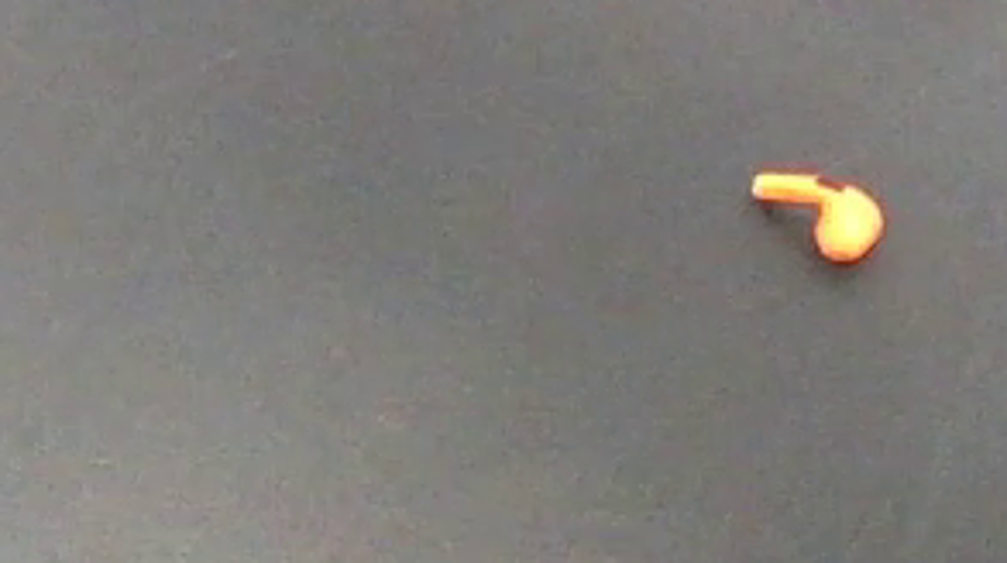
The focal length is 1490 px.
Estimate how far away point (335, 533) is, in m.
0.318
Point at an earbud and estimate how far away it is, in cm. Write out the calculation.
Position in the image: (843, 231)
Endpoints: (783, 172), (872, 248)
Apparent size = √((872 − 783)² + (248 − 172)²) = 117 px
Actual size ≈ 2.8 cm
Distance = focal length × actual size / apparent size = 1490 × 2.8 / 117 = 35.7 cm
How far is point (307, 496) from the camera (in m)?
0.324
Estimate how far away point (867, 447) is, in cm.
32.6
